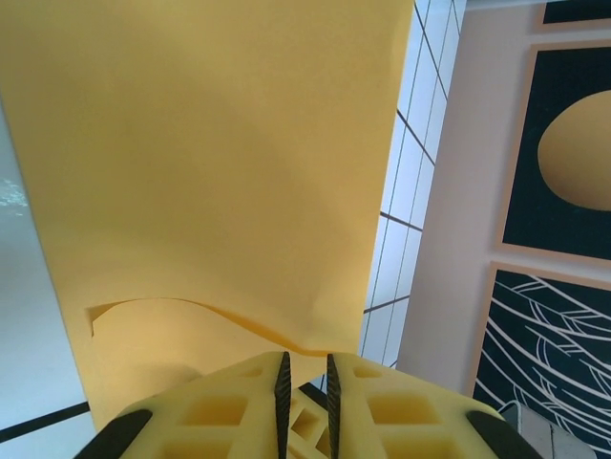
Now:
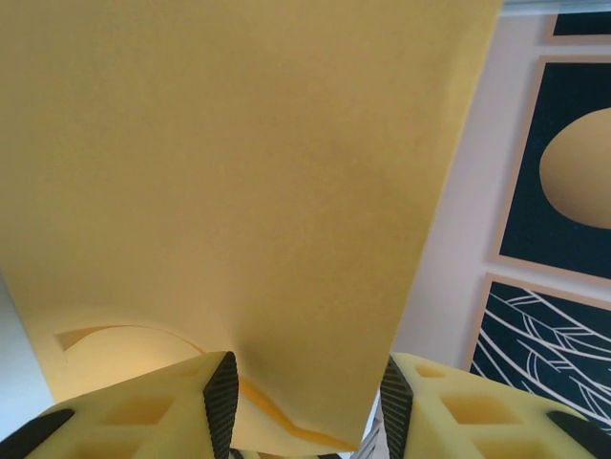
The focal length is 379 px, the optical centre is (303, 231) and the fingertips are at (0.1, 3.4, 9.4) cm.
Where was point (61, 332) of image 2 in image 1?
[91, 306]
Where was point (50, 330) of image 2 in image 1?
[81, 304]
